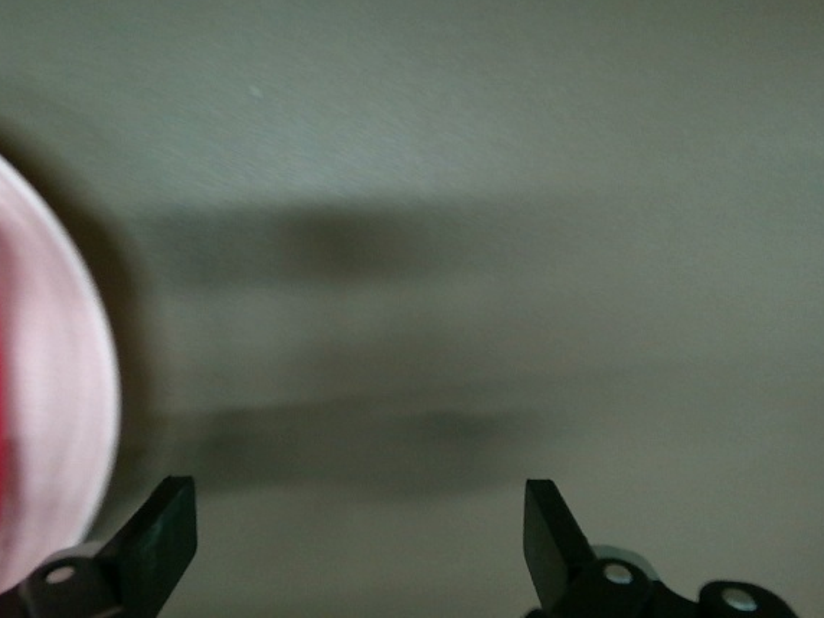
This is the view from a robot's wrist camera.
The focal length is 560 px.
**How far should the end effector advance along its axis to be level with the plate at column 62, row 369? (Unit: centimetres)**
about 2.3 centimetres

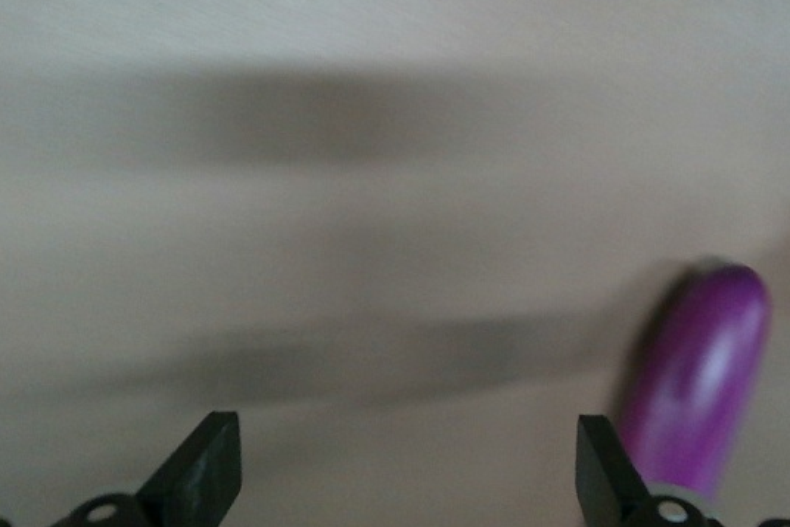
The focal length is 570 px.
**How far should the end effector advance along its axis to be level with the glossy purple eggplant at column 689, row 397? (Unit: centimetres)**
about 3.8 centimetres

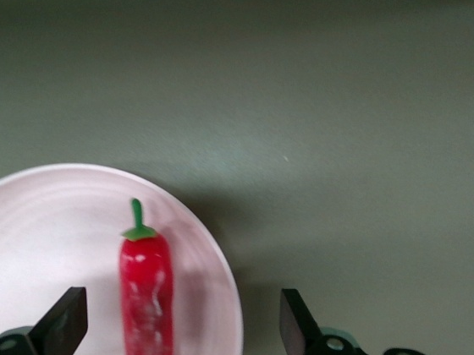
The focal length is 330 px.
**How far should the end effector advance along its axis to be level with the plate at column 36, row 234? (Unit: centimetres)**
about 4.5 centimetres

